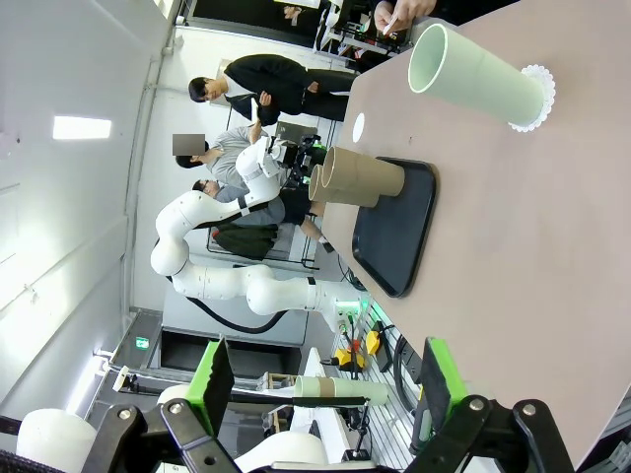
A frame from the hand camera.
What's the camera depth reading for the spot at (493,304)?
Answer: Around 419 mm
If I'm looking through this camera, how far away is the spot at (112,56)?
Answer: Around 2640 mm
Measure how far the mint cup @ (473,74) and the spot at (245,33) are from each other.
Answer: Around 4483 mm
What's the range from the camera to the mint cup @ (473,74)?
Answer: Around 322 mm
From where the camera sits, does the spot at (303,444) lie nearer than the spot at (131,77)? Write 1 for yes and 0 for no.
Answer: 1
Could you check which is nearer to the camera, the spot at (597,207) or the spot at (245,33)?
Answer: The spot at (597,207)
